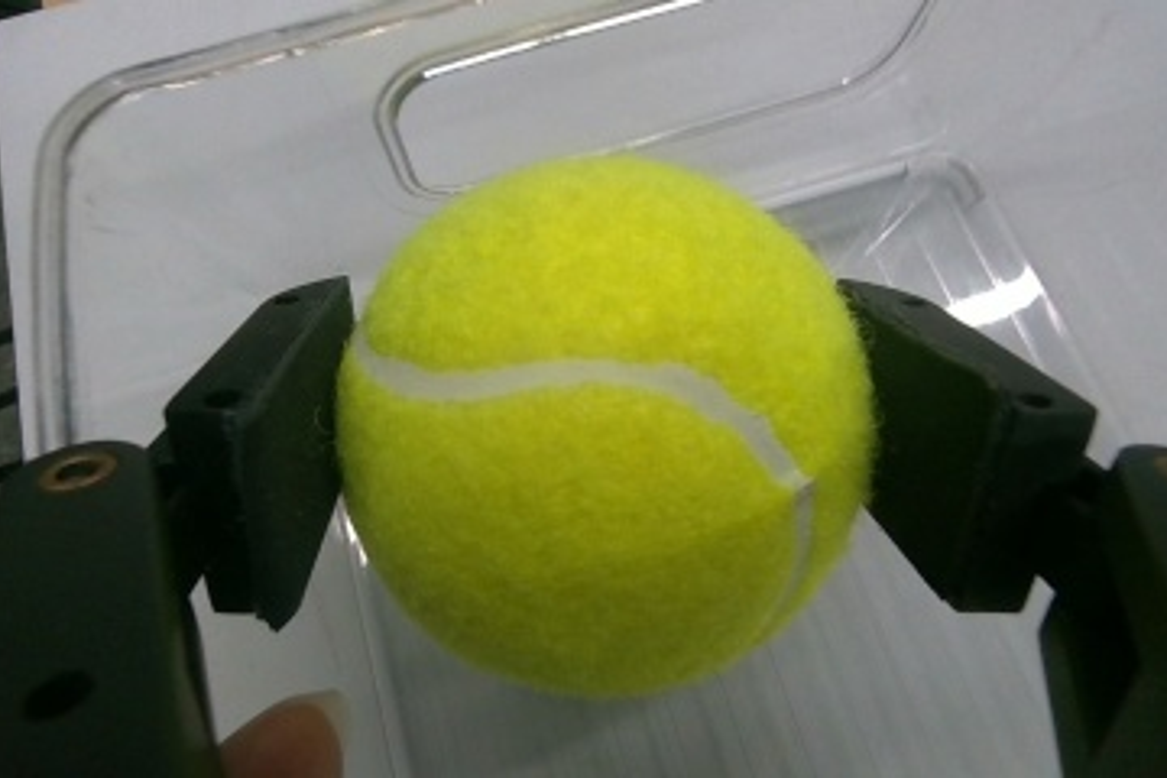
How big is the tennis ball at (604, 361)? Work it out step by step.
True size ≈ 6.6 cm
Opposite edges: (604, 160), (604, 695)
Apparent size = 695 - 160 = 535 px
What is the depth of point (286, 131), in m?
0.175
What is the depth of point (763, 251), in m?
0.083
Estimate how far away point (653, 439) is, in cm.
7.4
